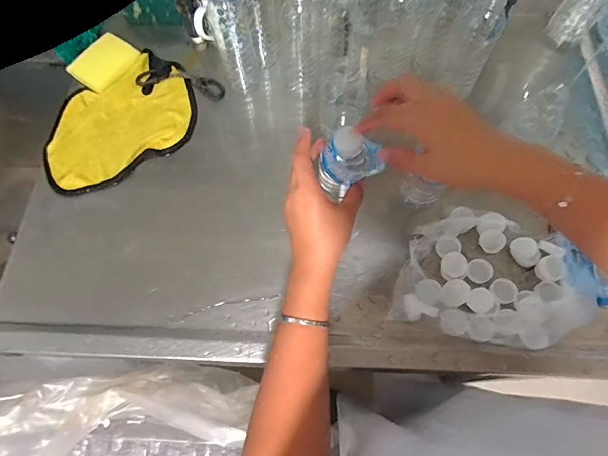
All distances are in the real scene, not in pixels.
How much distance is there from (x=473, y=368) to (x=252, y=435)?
27.6cm

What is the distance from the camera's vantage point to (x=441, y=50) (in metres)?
0.621

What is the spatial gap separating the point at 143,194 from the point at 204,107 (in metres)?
0.170

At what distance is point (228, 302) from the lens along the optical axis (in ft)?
1.703

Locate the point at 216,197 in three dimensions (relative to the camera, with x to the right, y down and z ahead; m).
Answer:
(-0.132, -0.047, 0.596)

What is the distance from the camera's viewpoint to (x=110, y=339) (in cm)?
49.1

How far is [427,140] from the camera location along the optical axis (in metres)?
0.343

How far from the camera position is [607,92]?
0.618 meters

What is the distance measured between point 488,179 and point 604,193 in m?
0.081

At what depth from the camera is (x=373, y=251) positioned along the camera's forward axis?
538 mm

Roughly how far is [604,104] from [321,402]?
24.78 inches

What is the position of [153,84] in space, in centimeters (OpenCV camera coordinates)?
(-24.7, -23.5, 64.4)

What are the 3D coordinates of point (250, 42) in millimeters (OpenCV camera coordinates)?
(-83, -286, 606)

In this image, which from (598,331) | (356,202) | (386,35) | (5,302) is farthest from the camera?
(386,35)

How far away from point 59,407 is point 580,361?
657 mm

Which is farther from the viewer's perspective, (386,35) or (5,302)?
(386,35)

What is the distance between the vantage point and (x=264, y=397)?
1.140ft

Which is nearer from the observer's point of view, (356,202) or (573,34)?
(356,202)

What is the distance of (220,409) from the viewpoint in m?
0.490

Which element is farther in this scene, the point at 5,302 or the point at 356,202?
the point at 5,302

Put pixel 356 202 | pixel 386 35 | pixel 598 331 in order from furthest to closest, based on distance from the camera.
pixel 386 35 → pixel 598 331 → pixel 356 202

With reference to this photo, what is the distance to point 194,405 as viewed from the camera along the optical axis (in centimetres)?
49.0

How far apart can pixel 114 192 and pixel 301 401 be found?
427mm
